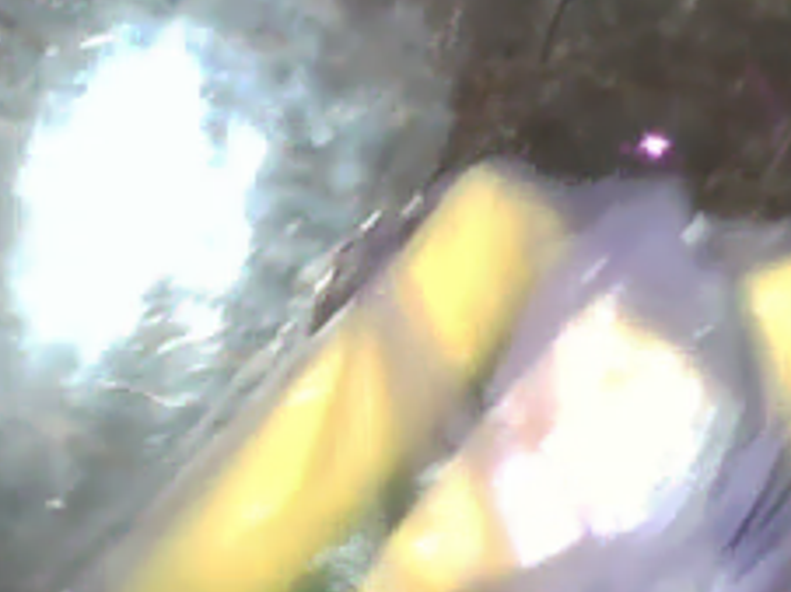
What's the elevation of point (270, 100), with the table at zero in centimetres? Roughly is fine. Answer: about 0 centimeters
